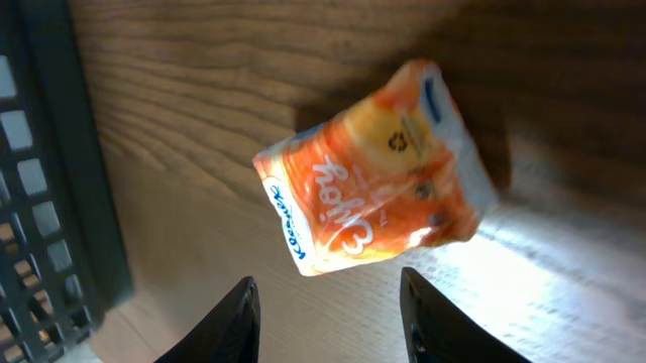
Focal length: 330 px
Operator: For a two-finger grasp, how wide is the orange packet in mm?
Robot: 42 millimeters.
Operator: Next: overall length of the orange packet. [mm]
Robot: 65 millimeters.
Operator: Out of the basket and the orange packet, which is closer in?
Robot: The orange packet.
